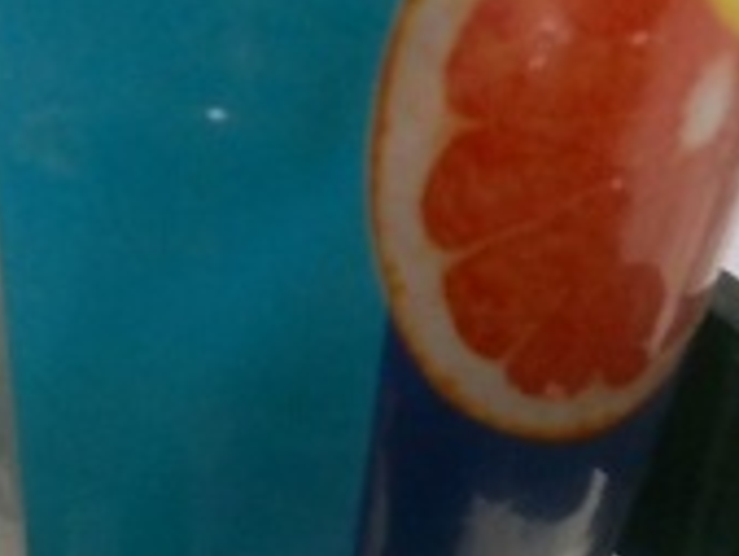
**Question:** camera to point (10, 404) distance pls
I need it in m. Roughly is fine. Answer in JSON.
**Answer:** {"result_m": 0.06}

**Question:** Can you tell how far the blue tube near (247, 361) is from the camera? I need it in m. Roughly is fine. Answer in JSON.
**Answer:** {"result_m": 0.06}

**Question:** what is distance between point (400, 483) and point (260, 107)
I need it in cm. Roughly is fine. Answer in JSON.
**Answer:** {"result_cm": 3}

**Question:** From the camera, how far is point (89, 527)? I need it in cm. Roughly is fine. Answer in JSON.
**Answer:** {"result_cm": 6}

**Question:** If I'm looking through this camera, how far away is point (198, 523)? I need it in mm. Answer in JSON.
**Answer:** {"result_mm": 62}

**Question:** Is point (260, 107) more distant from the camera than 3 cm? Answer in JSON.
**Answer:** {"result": true}

